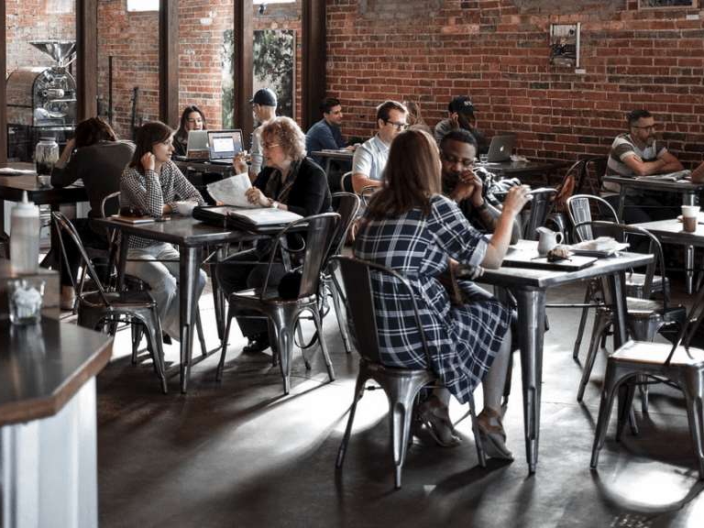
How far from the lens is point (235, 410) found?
443 cm

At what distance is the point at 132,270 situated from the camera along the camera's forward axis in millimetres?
5134

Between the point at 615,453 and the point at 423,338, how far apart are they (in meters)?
1.00

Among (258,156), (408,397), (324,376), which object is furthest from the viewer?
(258,156)

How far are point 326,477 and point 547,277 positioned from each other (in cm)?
107

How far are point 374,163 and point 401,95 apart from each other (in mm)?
3855

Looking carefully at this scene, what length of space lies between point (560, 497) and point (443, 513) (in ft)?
1.46

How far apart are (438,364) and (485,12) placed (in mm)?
6248

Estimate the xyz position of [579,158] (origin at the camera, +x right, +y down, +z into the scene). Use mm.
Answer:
(1960, -911, 8677)

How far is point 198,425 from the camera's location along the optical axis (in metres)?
4.21

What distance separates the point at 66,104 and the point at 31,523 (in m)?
7.28

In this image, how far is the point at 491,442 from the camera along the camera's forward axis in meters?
3.79

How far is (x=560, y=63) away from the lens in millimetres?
8656

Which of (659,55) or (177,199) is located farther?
(659,55)

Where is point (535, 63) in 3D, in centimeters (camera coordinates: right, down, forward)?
(162, -176, 887)

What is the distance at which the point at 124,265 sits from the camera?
5.12 metres

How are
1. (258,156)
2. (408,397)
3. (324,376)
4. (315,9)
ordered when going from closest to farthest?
1. (408,397)
2. (324,376)
3. (258,156)
4. (315,9)

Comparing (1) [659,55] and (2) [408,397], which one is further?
(1) [659,55]

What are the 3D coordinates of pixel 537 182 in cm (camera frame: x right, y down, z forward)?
(165, -72, 899)

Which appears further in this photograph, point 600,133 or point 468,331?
point 600,133

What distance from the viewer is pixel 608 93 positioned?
839cm

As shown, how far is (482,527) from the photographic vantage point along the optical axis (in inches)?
126

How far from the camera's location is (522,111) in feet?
29.6
